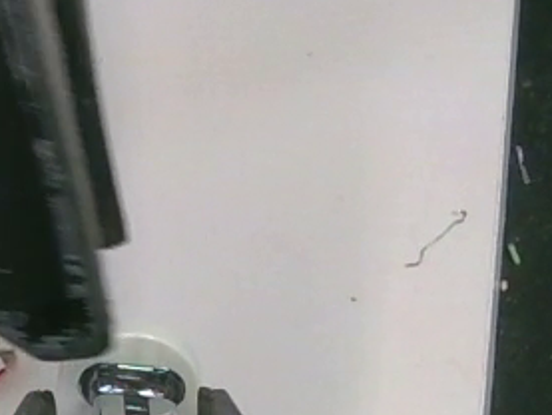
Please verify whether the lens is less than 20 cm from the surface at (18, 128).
yes
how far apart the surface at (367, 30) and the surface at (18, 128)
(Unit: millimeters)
192 mm
